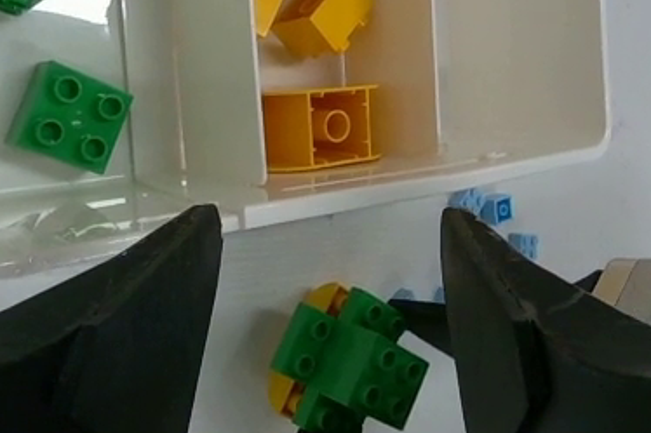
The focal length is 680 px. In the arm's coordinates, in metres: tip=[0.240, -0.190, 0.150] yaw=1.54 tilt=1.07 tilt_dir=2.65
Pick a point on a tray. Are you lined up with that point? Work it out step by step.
Tray: at (517, 0)
Going straight down, the gripper lands at: (112, 198)
Offset right in the picture ~ 0.187 m
Offset up in the picture ~ 0.095 m
Picture right, in the arm's axes = (cos(yaw), sin(yaw)) = (cos(1.54), sin(1.54)) = (0.031, 1.000)
Picture up, in the arm's axes = (-sin(yaw), cos(yaw)) = (-1.000, 0.031)
Move = offset right * picture right + offset up * picture up = 0.187 * (0.031, 1.000) + 0.095 * (-1.000, 0.031) = (-0.089, 0.190) m
Target = tip + move = (0.240, -0.190) + (-0.089, 0.190) = (0.151, 0.000) m
Length of the move = sqrt((-0.089)**2 + 0.190**2) = 0.210 m
Lined up (within 0.02 m)? 0.210 >= 0.02, so no
